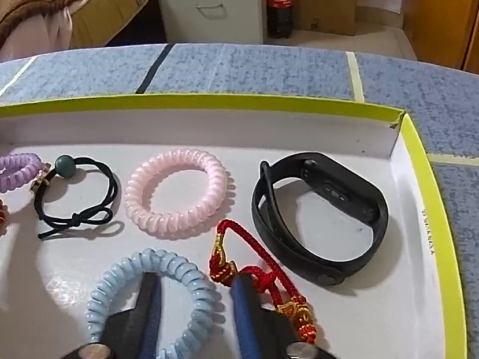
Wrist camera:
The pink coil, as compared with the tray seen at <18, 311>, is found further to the right in the image.
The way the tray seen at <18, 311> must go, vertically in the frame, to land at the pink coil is up.
